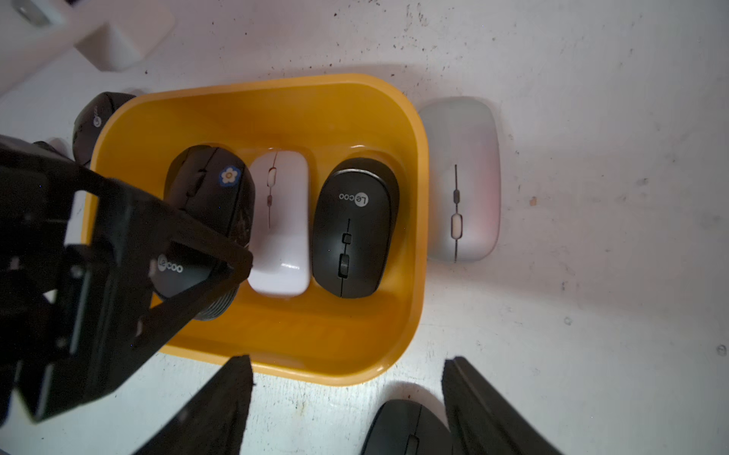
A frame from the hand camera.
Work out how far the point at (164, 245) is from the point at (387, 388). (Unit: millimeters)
175
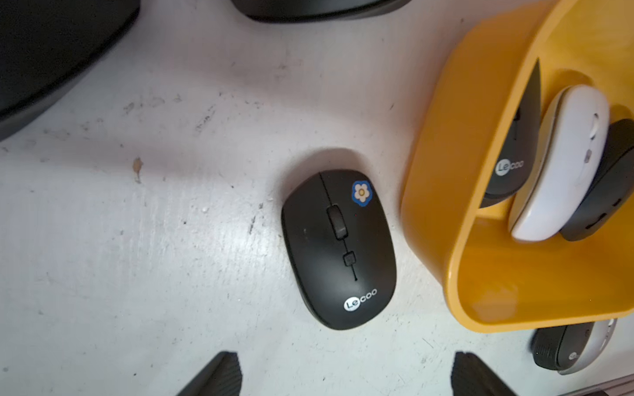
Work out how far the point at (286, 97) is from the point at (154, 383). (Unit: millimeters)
171
